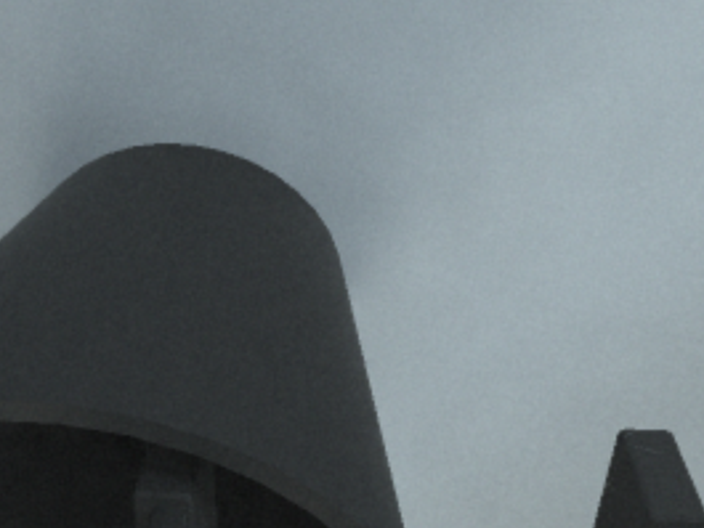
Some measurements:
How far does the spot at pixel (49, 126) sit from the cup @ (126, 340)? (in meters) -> ~0.074 meters
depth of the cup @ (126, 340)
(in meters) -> ~0.100 meters
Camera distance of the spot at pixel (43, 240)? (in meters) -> ~0.125 meters
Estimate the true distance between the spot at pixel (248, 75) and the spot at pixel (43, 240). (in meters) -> ~0.048 meters
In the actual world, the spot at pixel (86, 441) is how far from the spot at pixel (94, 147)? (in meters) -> ~0.060 meters
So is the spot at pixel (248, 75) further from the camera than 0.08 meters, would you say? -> yes
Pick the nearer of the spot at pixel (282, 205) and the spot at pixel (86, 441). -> the spot at pixel (282, 205)
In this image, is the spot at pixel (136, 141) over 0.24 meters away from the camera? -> no
